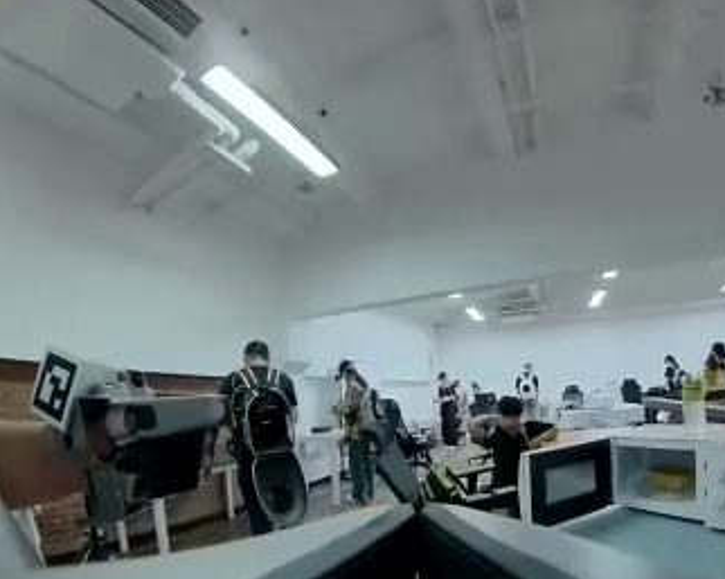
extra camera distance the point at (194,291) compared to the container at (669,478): 2.5 meters
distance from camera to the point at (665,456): 0.9 meters
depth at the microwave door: 0.8 meters
